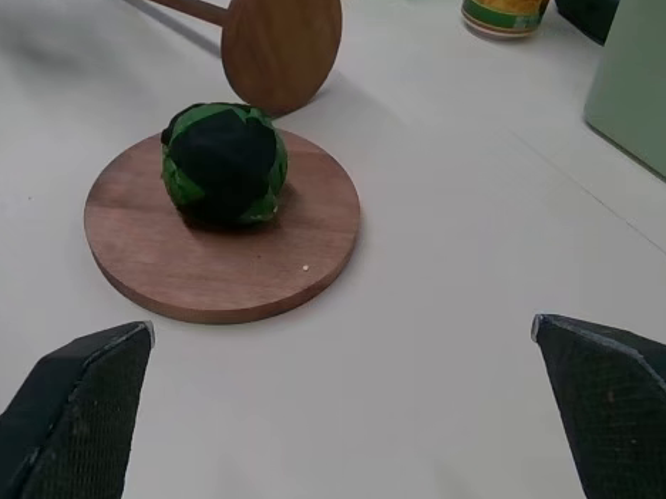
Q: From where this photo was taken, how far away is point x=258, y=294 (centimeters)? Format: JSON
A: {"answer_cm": 25.9}
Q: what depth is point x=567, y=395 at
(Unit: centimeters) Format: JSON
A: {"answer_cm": 9.5}
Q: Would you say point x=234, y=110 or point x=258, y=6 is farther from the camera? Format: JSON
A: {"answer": "point x=258, y=6"}
